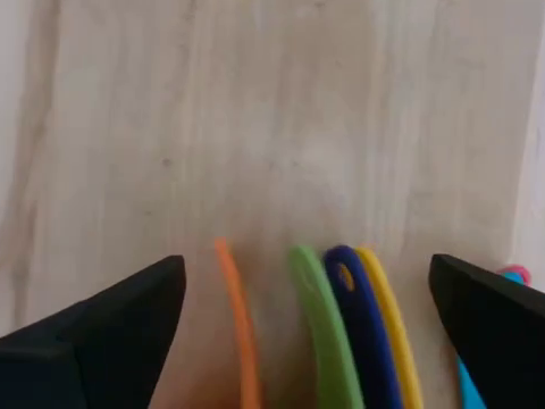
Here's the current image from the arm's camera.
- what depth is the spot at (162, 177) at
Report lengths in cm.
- About 13.7 centimeters
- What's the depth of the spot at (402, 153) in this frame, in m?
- About 0.147 meters
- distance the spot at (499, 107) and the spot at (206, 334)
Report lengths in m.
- About 0.149 meters
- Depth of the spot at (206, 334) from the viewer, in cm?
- About 14.0 centimeters
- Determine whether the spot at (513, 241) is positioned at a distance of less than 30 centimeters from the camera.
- Yes
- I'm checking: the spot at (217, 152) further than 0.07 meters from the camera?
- Yes
